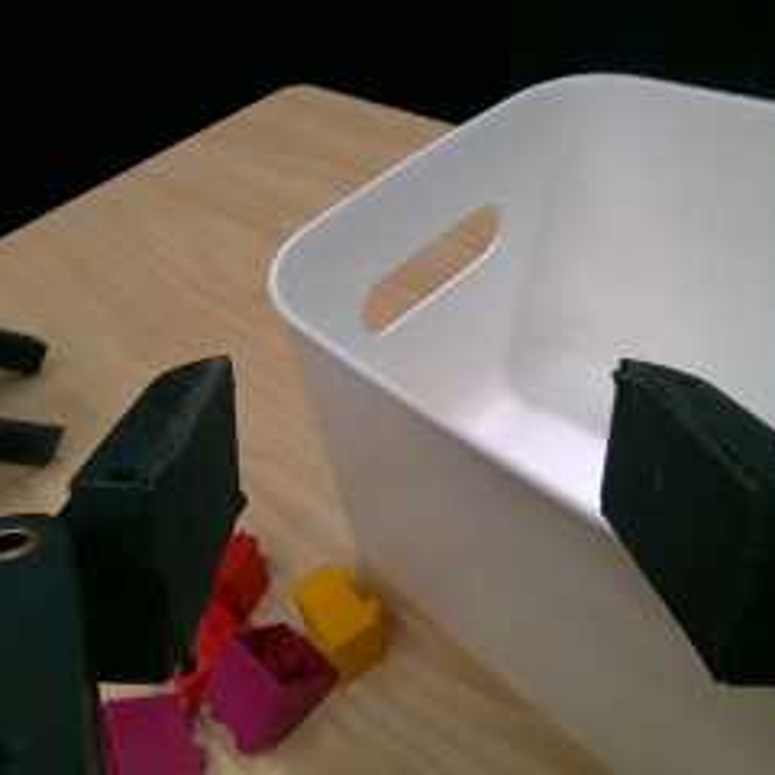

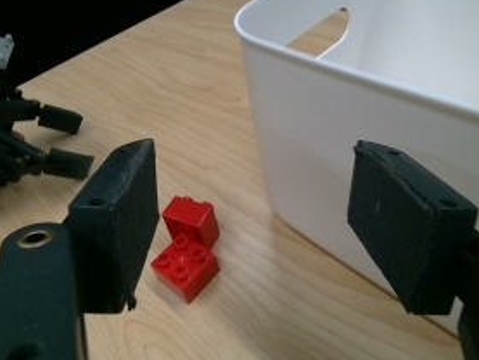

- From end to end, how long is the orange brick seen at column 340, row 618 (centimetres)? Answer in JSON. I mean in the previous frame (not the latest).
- {"value_cm": 4.2}
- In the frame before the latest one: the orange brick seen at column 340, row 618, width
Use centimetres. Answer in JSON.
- {"value_cm": 2.5}
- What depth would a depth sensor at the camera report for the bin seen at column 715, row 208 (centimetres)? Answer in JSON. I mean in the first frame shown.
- {"value_cm": 27.3}
